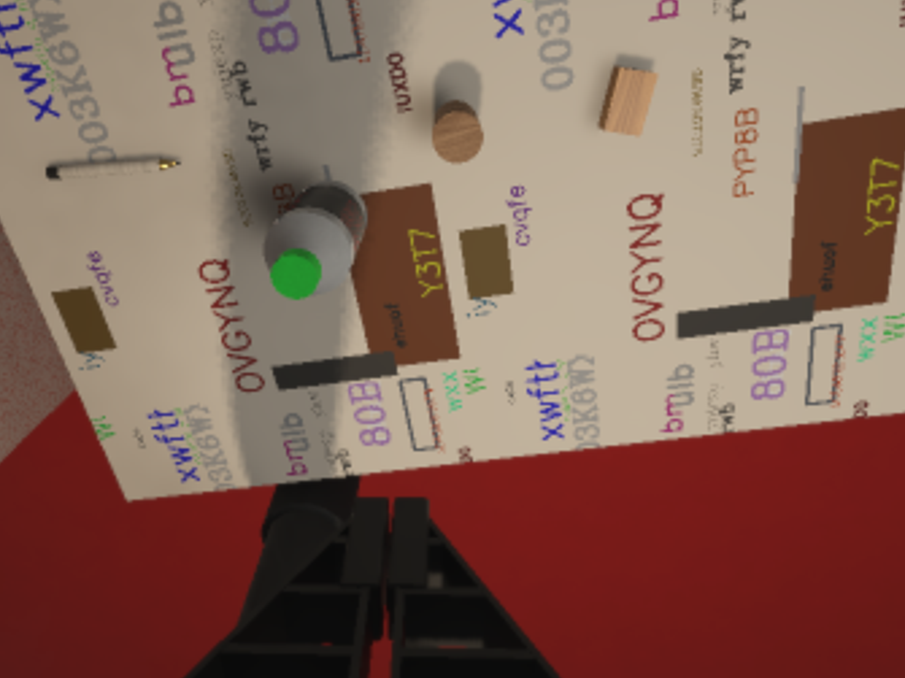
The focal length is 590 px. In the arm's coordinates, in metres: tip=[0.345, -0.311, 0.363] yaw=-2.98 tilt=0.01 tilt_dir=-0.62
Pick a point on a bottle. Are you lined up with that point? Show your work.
Bottle: pixel (314, 239)
Spot straight below the gripper: (427, 172)
Gap right in the image ~ -0.071 m
Gap up in the image ~ -0.020 m
Image right, in the arm's axes = (cos(yaw), sin(yaw)) = (cos(-2.98), sin(-2.98)) = (-0.987, -0.161)
Image up, in the arm's axes = (-sin(yaw), cos(yaw)) = (0.161, -0.987)
Move = gap right * image right + gap up * image up = -0.071 * (-0.987, -0.161) + (-0.020) * (0.161, -0.987) = (0.067, 0.031) m
Goal = tip + move = (0.345, -0.311) + (0.067, 0.031) = (0.412, -0.280) m
Distance to move = sqrt(0.067**2 + 0.031**2) = 0.074 m
Lined up (within 0.02 m)? 0.074 >= 0.02, so no
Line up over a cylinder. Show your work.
Cylinder: pixel (457, 131)
Spot straight below the gripper: (427, 172)
Gap right in the image ~ 0.022 m
Gap up in the image ~ 0.044 m
Image right, in the arm's axes = (cos(yaw), sin(yaw)) = (cos(-2.98), sin(-2.98)) = (-0.987, -0.161)
Image up, in the arm's axes = (-sin(yaw), cos(yaw)) = (0.161, -0.987)
Move = gap right * image right + gap up * image up = 0.022 * (-0.987, -0.161) + 0.044 * (0.161, -0.987) = (-0.015, -0.047) m
Goal = tip + move = (0.345, -0.311) + (-0.015, -0.047) = (0.330, -0.358) m
Distance to move = sqrt((-0.015)**2 + (-0.047)**2) = 0.049 m
Lined up before the move (within 0.02 m)? 0.049 >= 0.02, so no
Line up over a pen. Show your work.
Pen: pixel (109, 168)
Spot straight below the gripper: (427, 172)
Gap right in the image ~ -0.253 m
Gap up in the image ~ 0.005 m
Image right, in the arm's axes = (cos(yaw), sin(yaw)) = (cos(-2.98), sin(-2.98)) = (-0.987, -0.161)
Image up, in the arm's axes = (-sin(yaw), cos(yaw)) = (0.161, -0.987)
Move = gap right * image right + gap up * image up = -0.253 * (-0.987, -0.161) + 0.005 * (0.161, -0.987) = (0.251, 0.036) m
Goal = tip + move = (0.345, -0.311) + (0.251, 0.036) = (0.596, -0.275) m
Distance to move = sqrt(0.251**2 + 0.036**2) = 0.254 m
Lined up before the move (within 0.02 m)? 0.254 >= 0.02, so no
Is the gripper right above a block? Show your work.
Block: pixel (628, 101)
Spot straight below the gripper: (427, 172)
Gap right in the image ~ 0.146 m
Gap up in the image ~ 0.058 m
Image right, in the arm's axes = (cos(yaw), sin(yaw)) = (cos(-2.98), sin(-2.98)) = (-0.987, -0.161)
Image up, in the arm's axes = (-sin(yaw), cos(yaw)) = (0.161, -0.987)
Move = gap right * image right + gap up * image up = 0.146 * (-0.987, -0.161) + 0.058 * (0.161, -0.987) = (-0.135, -0.081) m
Goal = tip + move = (0.345, -0.311) + (-0.135, -0.081) = (0.210, -0.392) m
Distance to move = sqrt((-0.135)**2 + (-0.081)**2) = 0.157 m
Lined up (within 0.02 m)? 0.157 >= 0.02, so no
